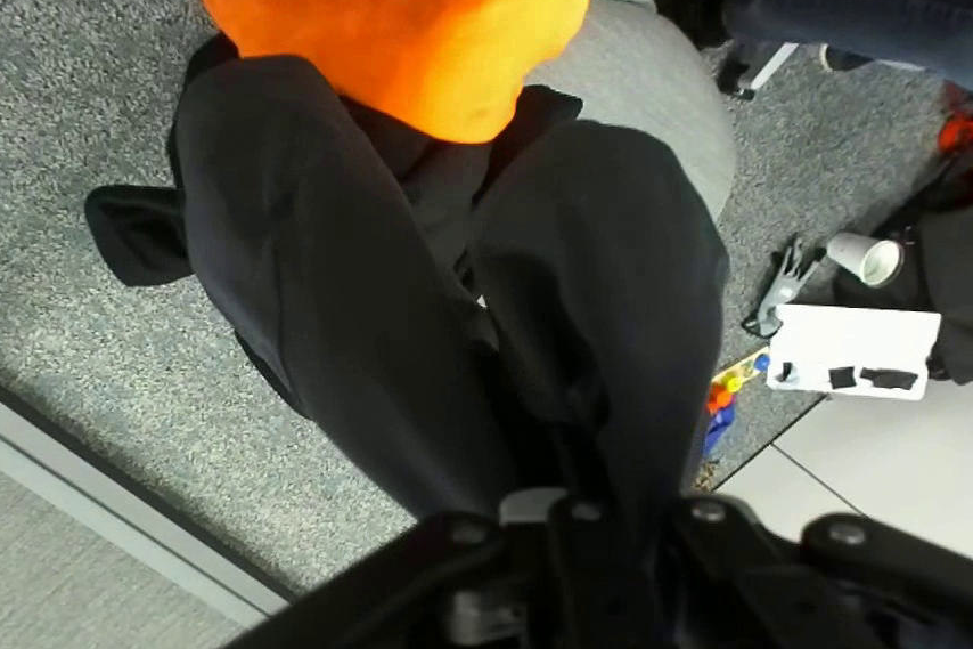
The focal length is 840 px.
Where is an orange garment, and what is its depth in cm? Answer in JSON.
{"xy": [426, 25], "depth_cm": 43.4}
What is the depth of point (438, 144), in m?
0.470
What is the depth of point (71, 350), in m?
1.256
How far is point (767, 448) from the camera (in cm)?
191.0
